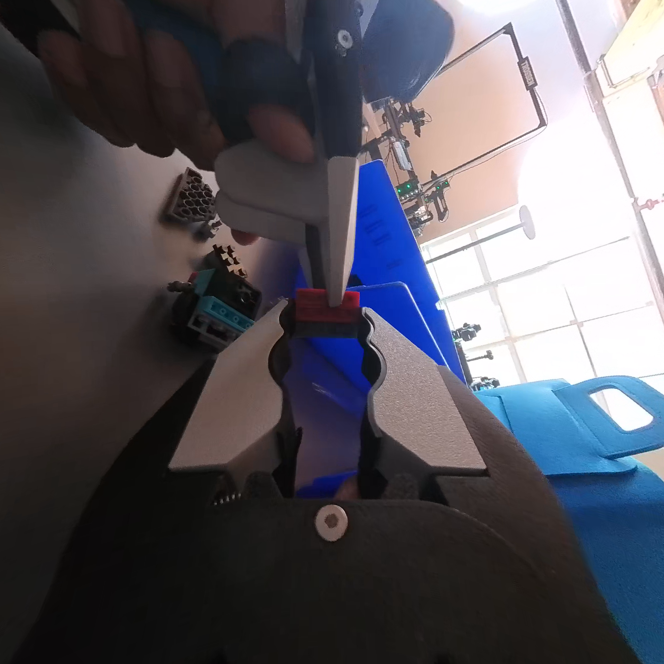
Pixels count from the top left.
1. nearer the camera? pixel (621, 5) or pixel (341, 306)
Pixel (341, 306) is closer.
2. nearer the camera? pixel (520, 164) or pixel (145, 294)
Pixel (145, 294) is closer.
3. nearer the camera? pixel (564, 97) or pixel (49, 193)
Pixel (49, 193) is closer.
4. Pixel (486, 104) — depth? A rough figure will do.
Pixel (486, 104) sits about 3.1 meters away.
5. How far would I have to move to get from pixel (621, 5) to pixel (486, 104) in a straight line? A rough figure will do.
Looks like 1.2 meters.
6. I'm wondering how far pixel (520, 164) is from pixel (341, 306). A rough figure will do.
Just about 4.2 meters.
